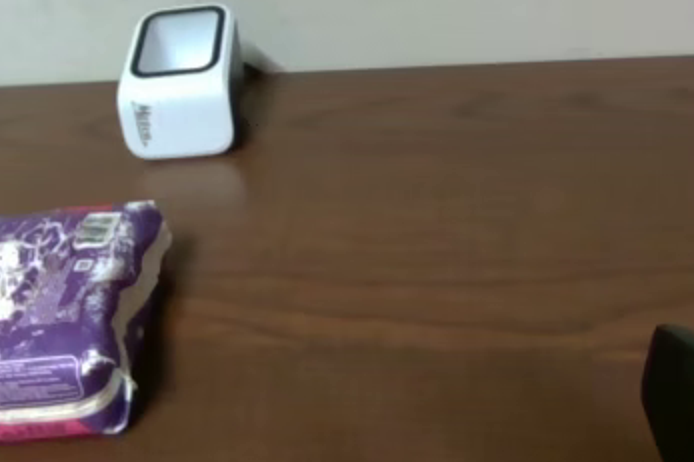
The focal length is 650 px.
(1) Is the purple pack near [27, 295] inside 170 millimeters of the manipulator's finger tips? (Y/N)
Solution: N
(2) What is the depth gap between the gripper fingertips and the white barcode scanner near [181, 75], along the approach direction only? Use mm.
Solution: 405
(3) Do I correct left or right to get aligned with the white barcode scanner near [181, 75]?
Solution: left
